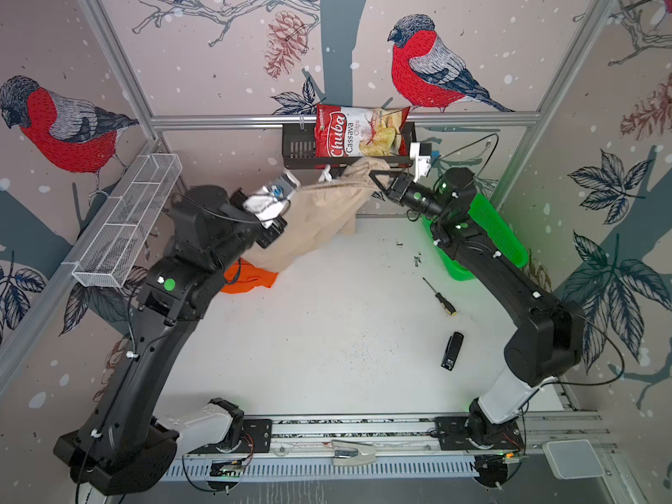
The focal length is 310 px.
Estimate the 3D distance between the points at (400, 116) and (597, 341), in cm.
77.8
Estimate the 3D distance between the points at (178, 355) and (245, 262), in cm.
43.4
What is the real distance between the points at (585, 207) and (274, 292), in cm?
90.7
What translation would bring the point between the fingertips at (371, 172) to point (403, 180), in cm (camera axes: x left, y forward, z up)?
-6.0, -7.1, -3.3
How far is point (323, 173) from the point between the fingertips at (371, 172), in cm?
13.1
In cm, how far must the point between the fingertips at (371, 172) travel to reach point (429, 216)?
17.2
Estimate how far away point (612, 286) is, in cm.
72.6
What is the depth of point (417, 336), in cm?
91.2
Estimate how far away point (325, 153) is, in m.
0.91
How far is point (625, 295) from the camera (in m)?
0.69
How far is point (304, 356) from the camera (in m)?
0.88
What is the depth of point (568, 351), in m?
0.47
